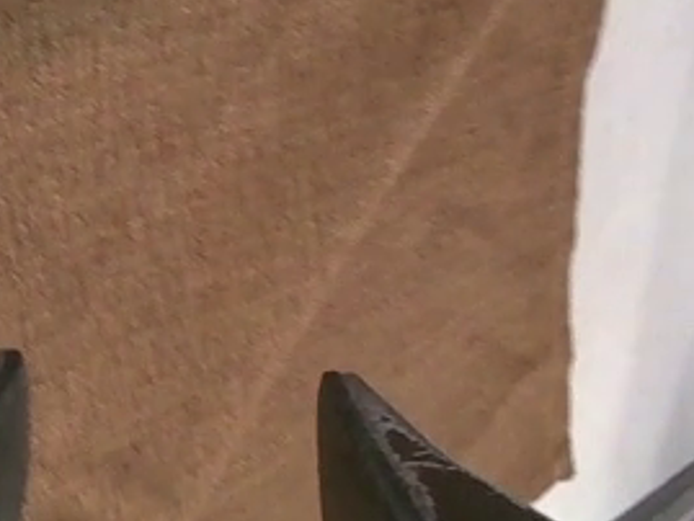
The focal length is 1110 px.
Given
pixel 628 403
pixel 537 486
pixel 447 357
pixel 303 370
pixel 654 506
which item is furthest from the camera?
pixel 654 506

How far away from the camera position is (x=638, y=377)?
418mm

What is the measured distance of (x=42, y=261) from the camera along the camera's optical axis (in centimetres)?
19.4

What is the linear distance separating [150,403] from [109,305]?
26 millimetres

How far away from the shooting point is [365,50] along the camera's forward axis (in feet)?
0.75

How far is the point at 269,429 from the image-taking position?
0.854ft

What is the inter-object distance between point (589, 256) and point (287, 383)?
0.440ft

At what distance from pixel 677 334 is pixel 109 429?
0.27 metres

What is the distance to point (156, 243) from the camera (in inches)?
8.31

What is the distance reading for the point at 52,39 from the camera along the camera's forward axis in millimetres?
176

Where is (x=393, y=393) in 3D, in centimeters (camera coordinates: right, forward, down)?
(1.1, 29.7, 3.5)

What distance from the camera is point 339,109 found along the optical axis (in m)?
0.23

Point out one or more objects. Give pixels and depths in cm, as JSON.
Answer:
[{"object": "cloth", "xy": [119, 104], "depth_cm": 19.3}]

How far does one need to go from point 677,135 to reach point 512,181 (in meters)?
0.10

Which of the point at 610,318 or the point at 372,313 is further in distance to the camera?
the point at 610,318

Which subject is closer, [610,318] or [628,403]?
[610,318]

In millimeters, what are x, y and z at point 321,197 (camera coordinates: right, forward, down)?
(-6, 234, -13)

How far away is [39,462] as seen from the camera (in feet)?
0.67
